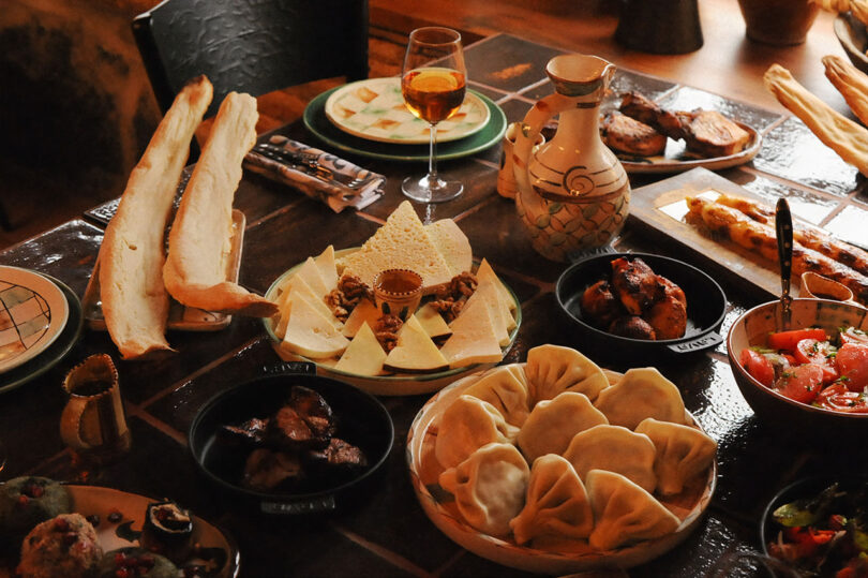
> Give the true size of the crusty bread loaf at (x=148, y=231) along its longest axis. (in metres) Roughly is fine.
0.3 m.
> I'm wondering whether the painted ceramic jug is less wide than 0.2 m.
Yep.
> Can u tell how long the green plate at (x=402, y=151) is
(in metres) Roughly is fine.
0.3 m.
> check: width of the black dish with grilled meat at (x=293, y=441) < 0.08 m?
Nope.
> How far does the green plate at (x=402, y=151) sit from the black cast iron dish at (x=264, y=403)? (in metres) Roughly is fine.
0.6 m.
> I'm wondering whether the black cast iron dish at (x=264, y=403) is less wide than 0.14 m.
Nope.
